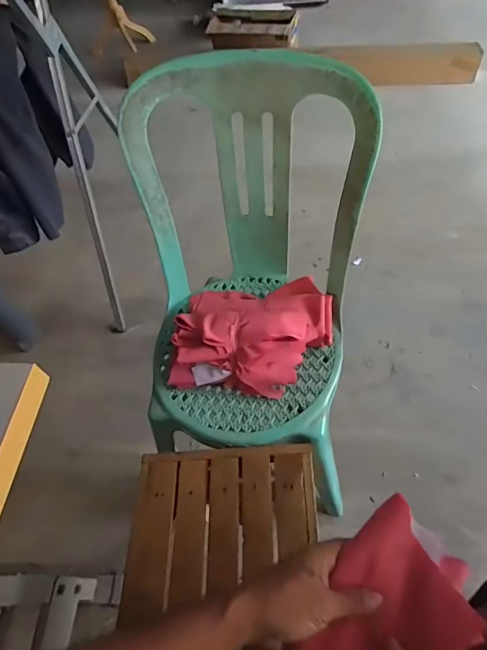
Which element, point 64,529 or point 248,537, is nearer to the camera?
point 248,537

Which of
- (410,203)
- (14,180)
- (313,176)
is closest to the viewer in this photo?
(14,180)

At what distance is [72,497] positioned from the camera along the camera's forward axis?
1105 millimetres

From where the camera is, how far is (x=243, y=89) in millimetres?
641

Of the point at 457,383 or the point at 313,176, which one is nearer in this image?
the point at 457,383

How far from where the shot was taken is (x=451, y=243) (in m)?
1.489

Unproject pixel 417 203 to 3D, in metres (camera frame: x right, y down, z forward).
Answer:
(0.697, -0.487, 1.563)

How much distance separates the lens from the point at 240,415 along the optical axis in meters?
0.724

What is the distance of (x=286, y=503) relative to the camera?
64.1 cm

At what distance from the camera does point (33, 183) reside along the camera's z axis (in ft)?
4.103

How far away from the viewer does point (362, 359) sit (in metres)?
1.209

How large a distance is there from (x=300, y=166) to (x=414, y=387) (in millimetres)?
814

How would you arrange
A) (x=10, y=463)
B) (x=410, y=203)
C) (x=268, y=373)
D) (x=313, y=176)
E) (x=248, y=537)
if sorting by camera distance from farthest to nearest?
(x=410, y=203), (x=313, y=176), (x=268, y=373), (x=248, y=537), (x=10, y=463)

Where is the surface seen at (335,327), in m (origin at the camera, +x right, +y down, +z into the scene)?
(0.180, 0.004, 0.779)

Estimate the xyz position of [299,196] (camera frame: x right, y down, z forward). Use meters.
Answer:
(0.202, -0.461, 1.418)

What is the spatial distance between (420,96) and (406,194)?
532 mm

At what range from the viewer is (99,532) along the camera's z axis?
110.4 centimetres

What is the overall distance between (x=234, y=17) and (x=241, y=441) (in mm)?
2286

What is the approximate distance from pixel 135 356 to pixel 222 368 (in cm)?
61.4

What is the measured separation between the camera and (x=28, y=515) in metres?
1.042

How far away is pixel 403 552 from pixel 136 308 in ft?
4.296

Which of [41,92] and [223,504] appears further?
[41,92]

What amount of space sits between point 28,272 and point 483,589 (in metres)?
1.424
